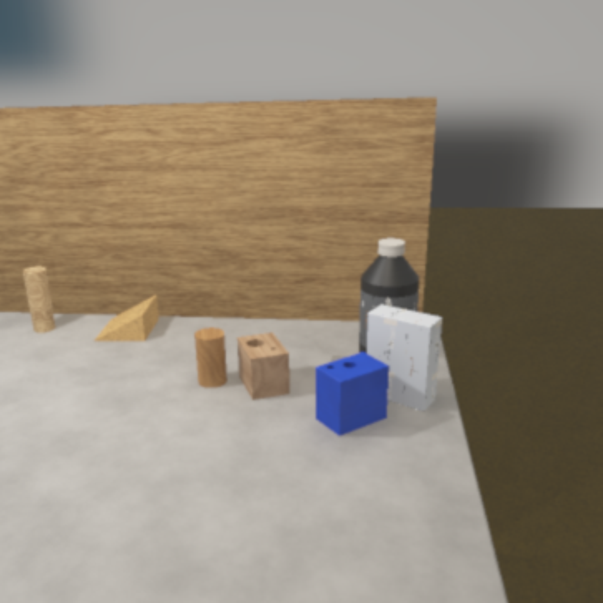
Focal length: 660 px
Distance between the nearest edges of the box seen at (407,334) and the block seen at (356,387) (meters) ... 0.018 m
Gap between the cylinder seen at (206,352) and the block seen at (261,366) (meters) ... 0.015 m
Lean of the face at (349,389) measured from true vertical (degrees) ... 1 deg
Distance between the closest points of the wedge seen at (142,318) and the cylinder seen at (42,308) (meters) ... 0.070 m
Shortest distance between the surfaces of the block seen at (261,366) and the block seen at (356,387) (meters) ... 0.060 m
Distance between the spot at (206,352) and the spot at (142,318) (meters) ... 0.167 m
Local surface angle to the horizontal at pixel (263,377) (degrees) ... 90 deg
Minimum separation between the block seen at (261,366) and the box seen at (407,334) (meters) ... 0.083 m
